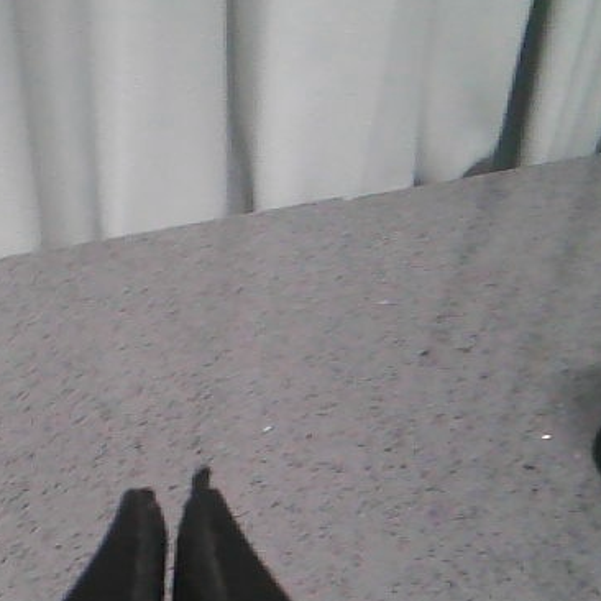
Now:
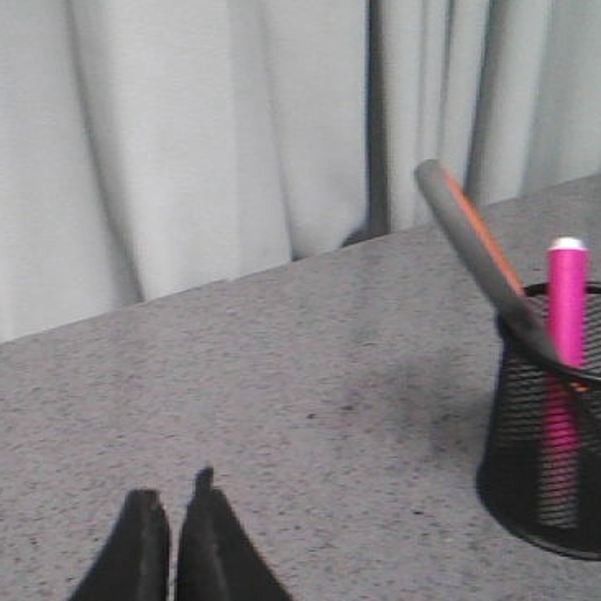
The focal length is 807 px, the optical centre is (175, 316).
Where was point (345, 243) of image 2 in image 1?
[471, 172]
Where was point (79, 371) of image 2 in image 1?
[186, 278]
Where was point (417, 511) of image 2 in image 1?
[529, 465]
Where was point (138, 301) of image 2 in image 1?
[249, 210]
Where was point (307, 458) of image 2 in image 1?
[417, 398]
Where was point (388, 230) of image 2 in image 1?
[518, 163]
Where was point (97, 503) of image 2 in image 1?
[201, 415]
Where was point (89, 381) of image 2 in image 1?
[196, 289]
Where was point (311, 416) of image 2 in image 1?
[425, 353]
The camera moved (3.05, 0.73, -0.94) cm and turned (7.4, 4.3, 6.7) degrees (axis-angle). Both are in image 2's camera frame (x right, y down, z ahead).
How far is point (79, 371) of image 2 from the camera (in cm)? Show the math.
Match in image 1: (186, 278)
Lens distortion: small
Without the rotation = (186, 278) rotated by (-7.4, -4.3, -6.7) degrees = (127, 385)
Shift in x = 127 - 79 = 48 px
Pixels from centre = 127 - 175 = -48 px
Depth = (focal length · move right - pixels from centre · move ahead) / shift = (807 · 3.05 - (-48) · (-0.94)) / 48 = (2461.35 - 45.12) / 48 = 2416.23 / 48 = 50.3 cm
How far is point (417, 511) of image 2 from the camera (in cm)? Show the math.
Match in image 1: (529, 465)
Lens distortion: small
Without the rotation = (529, 465) rotated by (-7.4, -4.3, -6.7) degrees = (489, 530)
Shift in x = 489 - 417 = 72 px
Pixels from centre = 489 - 175 = 314 px
Depth = (focal length · move right - pixels from centre · move ahead) / shift = (807 · 3.05 - 314 · (-0.94)) / 72 = (2461.35 - (-295.16)) / 72 = 2756.51 / 72 = 38.3 cm
